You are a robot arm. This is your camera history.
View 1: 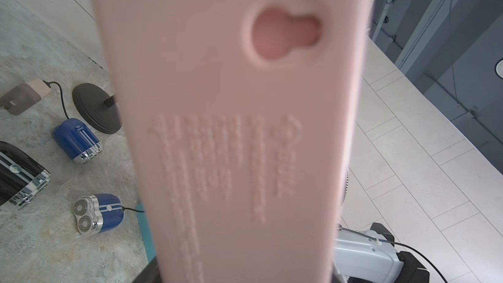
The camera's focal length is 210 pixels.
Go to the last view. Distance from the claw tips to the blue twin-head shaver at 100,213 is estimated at 29.5 centimetres.
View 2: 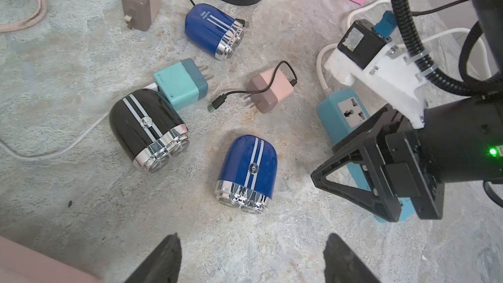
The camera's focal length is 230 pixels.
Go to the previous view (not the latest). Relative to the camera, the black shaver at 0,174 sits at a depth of 22.1 centimetres.
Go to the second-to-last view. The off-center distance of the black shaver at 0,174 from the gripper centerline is 25.2 centimetres to the left.
